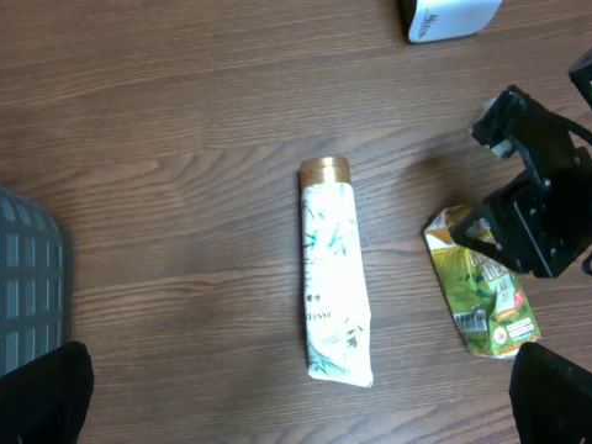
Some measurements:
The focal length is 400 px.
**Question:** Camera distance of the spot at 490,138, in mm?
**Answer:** 294

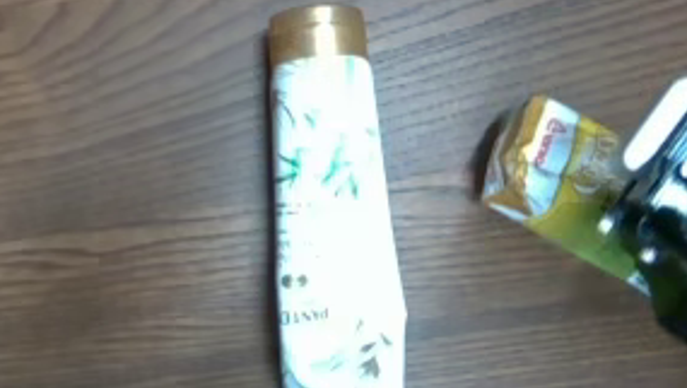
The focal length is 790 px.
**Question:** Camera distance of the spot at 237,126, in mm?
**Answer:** 401

